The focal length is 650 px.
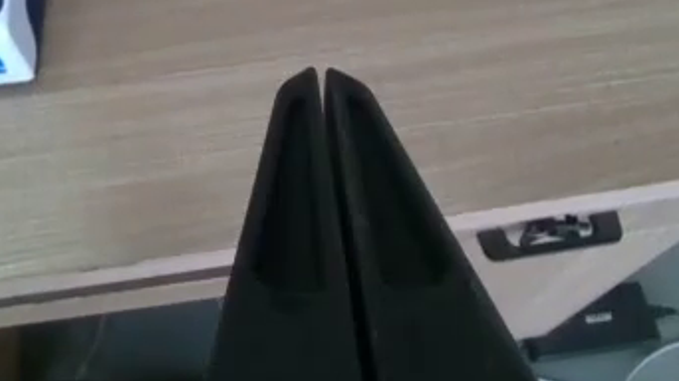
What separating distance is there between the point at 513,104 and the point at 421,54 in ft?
0.238

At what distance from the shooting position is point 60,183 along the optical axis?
1.371 feet

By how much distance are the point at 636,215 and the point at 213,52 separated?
362 millimetres

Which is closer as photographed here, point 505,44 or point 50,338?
point 505,44

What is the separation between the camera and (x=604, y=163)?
44.8 centimetres

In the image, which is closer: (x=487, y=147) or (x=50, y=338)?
(x=487, y=147)

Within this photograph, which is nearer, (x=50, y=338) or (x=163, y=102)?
(x=163, y=102)

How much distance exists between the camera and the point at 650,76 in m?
0.478

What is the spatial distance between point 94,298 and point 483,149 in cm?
29.6

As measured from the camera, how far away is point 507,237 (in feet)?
1.668

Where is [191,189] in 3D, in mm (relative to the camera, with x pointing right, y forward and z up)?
(-98, 422, 1)

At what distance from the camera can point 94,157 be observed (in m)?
0.427

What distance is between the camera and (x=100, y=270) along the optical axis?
0.399 m

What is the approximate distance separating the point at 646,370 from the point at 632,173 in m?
0.849

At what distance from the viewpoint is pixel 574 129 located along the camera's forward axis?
45.7cm

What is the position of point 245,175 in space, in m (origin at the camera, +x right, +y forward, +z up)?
(-0.063, 0.427, 0.011)

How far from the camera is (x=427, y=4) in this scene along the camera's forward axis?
19.42 inches

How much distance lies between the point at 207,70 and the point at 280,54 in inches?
2.17

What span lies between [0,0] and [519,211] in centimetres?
37.2

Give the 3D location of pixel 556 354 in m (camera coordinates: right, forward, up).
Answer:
(0.359, 1.164, -0.270)

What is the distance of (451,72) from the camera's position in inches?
18.47
